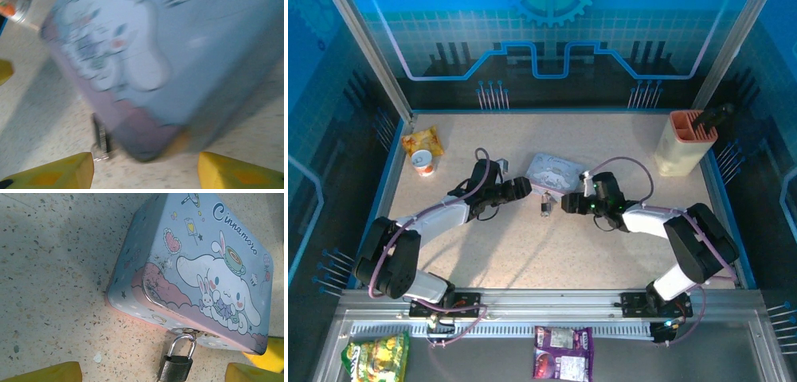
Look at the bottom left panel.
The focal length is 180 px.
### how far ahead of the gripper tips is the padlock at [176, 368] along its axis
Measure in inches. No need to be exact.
approx. 3 in

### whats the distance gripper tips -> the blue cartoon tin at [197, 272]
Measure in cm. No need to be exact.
approx. 9 cm

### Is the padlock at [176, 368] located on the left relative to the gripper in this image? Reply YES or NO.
NO

